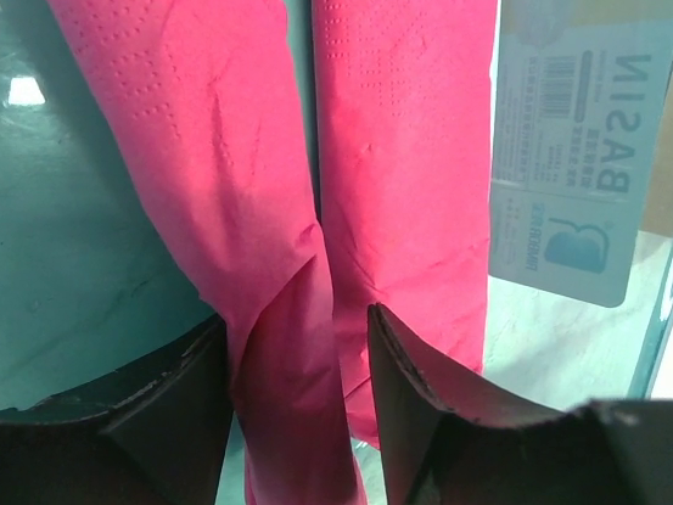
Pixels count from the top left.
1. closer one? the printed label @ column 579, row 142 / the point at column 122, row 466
The point at column 122, row 466, it seems.
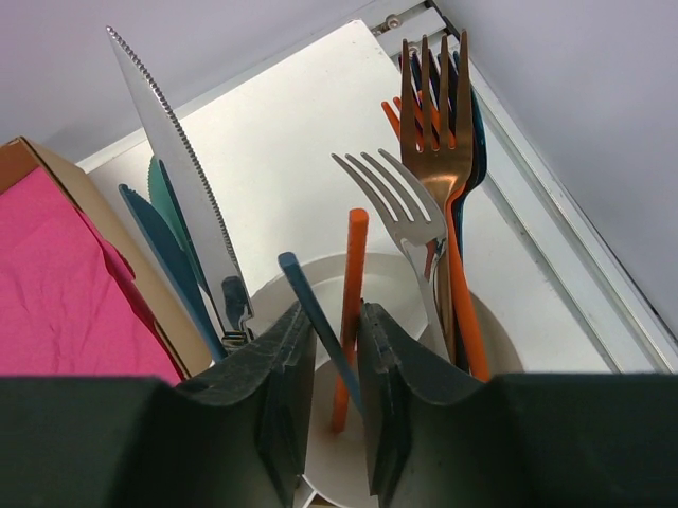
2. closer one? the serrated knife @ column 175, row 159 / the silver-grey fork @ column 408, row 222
The serrated knife, it seems.
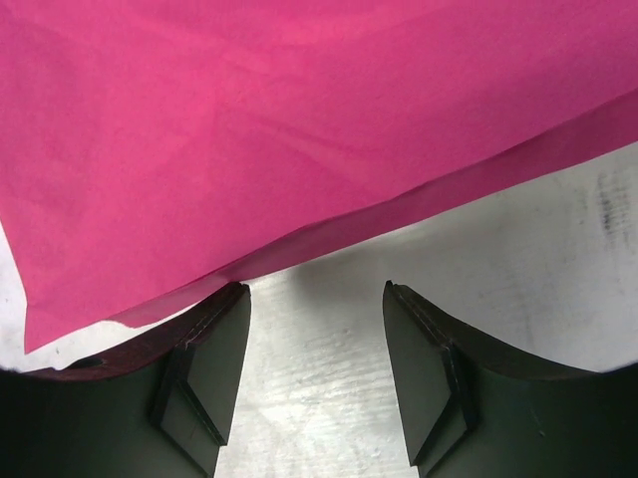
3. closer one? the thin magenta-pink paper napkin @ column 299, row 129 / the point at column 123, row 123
The thin magenta-pink paper napkin @ column 299, row 129, it seems.
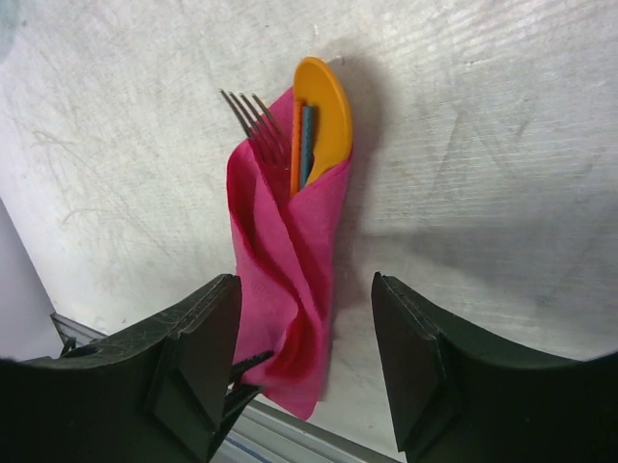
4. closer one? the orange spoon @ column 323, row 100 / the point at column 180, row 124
The orange spoon @ column 323, row 100, it seems.
